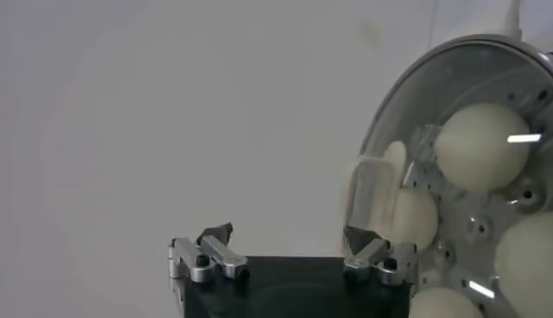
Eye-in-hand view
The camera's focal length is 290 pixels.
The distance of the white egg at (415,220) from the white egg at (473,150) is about 10.1 centimeters.
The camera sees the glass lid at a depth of 25.2 centimeters.
